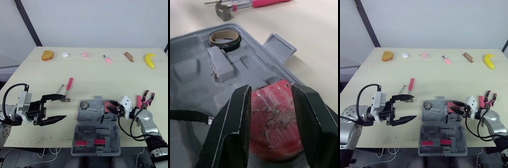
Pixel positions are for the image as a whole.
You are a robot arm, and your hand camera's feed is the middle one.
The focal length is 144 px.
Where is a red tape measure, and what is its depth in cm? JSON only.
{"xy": [276, 128], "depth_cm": 10.4}
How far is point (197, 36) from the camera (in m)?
0.21
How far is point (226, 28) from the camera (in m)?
0.22
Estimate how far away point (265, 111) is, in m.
0.11
